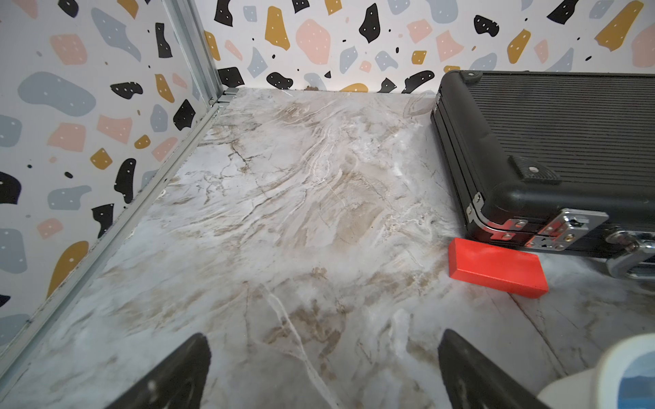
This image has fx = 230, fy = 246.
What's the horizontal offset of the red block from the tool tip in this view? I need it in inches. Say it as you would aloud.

five inches to the right

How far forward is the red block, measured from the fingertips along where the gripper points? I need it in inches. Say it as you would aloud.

three inches

